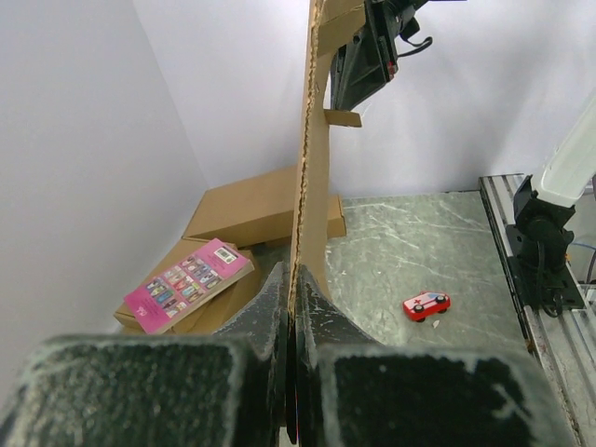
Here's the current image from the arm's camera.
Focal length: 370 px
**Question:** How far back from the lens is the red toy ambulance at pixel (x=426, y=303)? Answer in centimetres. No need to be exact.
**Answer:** 58 centimetres

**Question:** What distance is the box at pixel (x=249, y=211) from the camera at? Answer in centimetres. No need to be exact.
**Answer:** 74 centimetres

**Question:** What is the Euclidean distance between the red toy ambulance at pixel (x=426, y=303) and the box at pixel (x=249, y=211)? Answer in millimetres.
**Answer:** 375 millimetres

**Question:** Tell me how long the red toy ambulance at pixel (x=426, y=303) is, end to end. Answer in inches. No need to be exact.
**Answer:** 3 inches

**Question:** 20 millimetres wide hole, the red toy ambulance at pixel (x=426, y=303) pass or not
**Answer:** no

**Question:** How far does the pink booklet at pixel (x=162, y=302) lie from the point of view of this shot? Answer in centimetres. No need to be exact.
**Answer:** 60 centimetres

